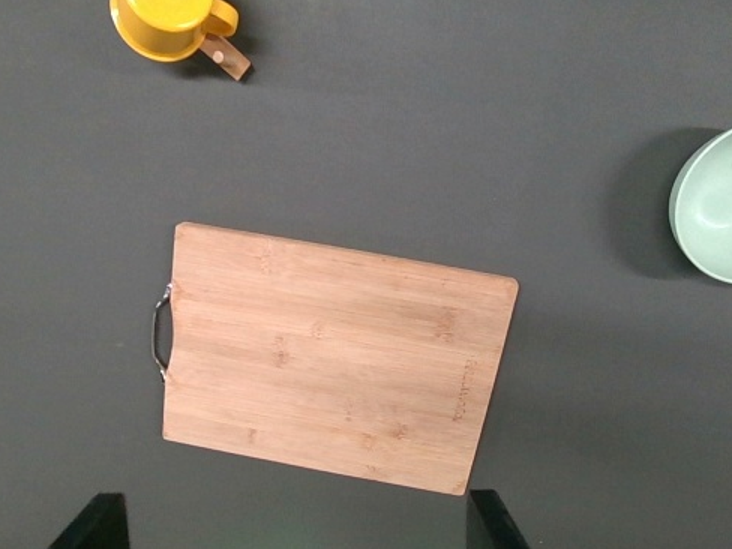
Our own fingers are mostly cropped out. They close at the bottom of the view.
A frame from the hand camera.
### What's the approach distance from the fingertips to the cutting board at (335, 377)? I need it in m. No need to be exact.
0.42 metres

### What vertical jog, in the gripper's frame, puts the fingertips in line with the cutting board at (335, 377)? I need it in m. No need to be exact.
down: 0.04 metres

